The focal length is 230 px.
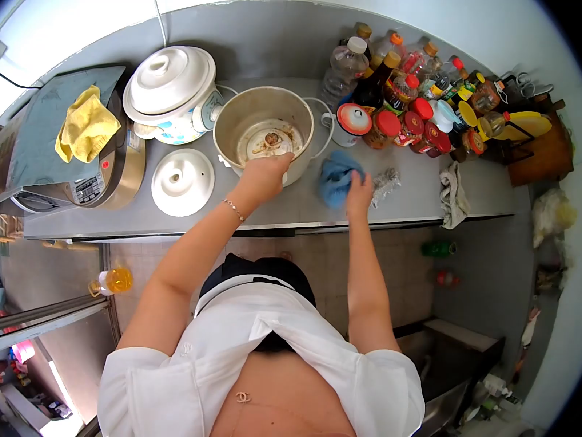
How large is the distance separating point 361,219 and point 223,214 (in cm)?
27.5

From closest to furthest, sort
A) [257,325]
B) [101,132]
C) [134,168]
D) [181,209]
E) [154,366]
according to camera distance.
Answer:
[154,366] < [257,325] < [101,132] < [134,168] < [181,209]

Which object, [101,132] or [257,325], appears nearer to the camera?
[257,325]

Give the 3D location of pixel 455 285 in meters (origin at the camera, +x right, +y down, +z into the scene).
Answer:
(1.198, 0.465, 1.238)

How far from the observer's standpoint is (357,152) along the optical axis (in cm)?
63.2

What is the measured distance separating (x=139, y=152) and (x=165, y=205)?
0.16 meters

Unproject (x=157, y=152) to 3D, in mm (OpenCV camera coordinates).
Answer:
(-371, -189, 532)

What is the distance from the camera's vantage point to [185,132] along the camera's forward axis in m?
0.47

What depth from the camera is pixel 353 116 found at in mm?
503

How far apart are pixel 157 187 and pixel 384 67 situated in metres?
0.65

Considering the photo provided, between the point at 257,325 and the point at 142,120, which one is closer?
the point at 257,325

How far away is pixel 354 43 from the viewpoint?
35.1 centimetres

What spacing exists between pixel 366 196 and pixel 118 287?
5.065 feet

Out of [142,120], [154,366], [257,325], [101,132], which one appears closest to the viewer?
[154,366]

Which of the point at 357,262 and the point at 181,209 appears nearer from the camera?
the point at 357,262

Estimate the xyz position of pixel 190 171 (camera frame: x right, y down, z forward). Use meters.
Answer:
(-0.248, -0.119, 0.508)

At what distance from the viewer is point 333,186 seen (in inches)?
19.15

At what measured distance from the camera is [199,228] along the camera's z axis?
0.32 meters

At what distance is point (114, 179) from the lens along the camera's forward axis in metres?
0.37

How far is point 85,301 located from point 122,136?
1.30m

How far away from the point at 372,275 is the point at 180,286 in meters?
0.34

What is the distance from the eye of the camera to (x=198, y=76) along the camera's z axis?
15.14 inches

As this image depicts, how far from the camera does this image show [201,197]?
52.3 centimetres
